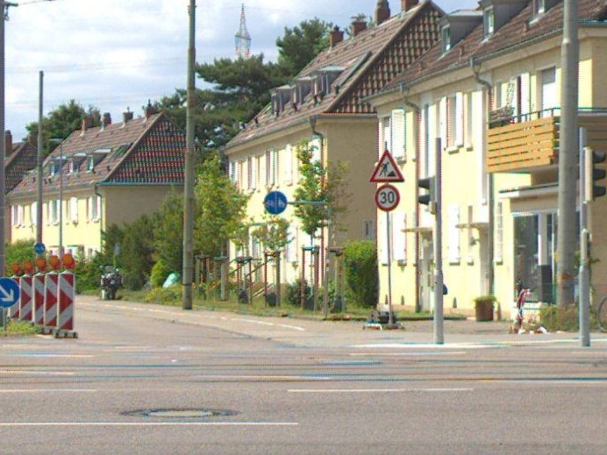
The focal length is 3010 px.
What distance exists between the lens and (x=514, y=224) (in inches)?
2916

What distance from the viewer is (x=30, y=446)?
18.4m

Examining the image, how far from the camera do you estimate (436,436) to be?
19252 mm

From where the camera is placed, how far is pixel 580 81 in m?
66.8

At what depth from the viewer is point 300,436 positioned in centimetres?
1920

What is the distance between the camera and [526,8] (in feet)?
255

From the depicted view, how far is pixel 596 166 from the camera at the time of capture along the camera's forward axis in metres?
58.0

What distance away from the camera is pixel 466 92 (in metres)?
80.1

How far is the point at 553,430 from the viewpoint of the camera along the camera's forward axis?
19.9 metres

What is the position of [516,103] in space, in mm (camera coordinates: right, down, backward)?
(5262, -3064, -74552)
